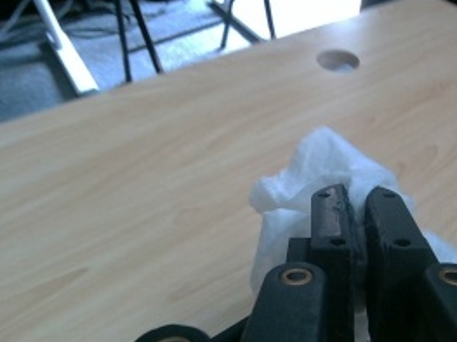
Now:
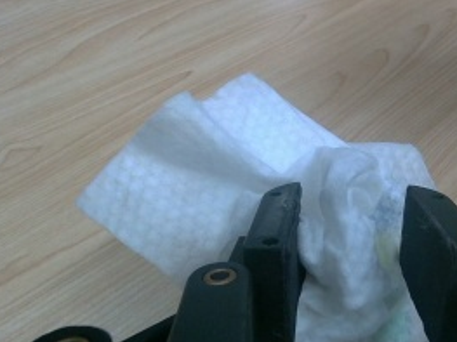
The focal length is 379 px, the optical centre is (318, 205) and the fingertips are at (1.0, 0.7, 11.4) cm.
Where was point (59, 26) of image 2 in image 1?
[205, 124]
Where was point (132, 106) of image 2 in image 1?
[256, 182]
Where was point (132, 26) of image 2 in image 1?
[253, 124]
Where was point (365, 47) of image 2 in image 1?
[419, 144]
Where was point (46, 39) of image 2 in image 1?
[196, 132]
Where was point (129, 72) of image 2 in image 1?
[252, 157]
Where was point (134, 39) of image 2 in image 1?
[254, 133]
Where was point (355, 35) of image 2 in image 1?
[411, 134]
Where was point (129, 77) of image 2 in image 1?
[252, 161]
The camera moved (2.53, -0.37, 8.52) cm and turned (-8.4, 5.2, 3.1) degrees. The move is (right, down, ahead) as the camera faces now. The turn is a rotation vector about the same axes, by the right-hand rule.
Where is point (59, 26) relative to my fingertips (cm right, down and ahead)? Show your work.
In image 1: (205, 124)
Lens distortion: small
Corrected for the turn = (205, 124) rotated by (8.4, -5.2, -3.1) degrees = (154, 68)
Disparity in x = 154 - 59 = 95 px
Pixels from centre = 154 - 318 = -164 px
Depth = (focal length * move right - pixels from centre * move ahead) / disparity = (379 * 2.53 - (-164) * 8.52) / 95 = (958.87 - (-1397.28)) / 95 = 2356.15 / 95 = 24.8 cm
Right of the camera ≈ -17.1 cm
Down from the camera ≈ -11.9 cm
Offset = (right, down, depth) - fingertips = (-17.1, -11.9, 24.8) - (1.0, 0.7, 11.4) = (-18.1, -12.6, 13.4) cm
Between the fingers? no
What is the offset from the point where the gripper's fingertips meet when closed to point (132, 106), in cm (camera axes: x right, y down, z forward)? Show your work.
In image 1: (256, 182)
Lens distortion: small
Corrected for the turn = (256, 182) rotated by (8.4, -5.2, -3.1) degrees = (216, 129)
Disparity in x = 216 - 132 = 84 px
Pixels from centre = 216 - 318 = -102 px
Depth = (focal length * move right - pixels from centre * move ahead) / disparity = (379 * 2.53 - (-102) * 8.52) / 84 = (958.87 - (-869.04)) / 84 = 1827.91 / 84 = 21.8 cm
Right of the camera = (x - centre x) * depth / focal length = (132 - 318) * 21.8 / 379 = -10.7 cm
Down from the camera = (y - centre y) * depth / focal length = (106 - 205) * 21.8 / 379 = -5.7 cm
Offset = (right, down, depth) - fingertips = (-10.7, -5.7, 21.8) - (1.0, 0.7, 11.4) = (-11.7, -6.4, 10.4) cm
Between the fingers? no
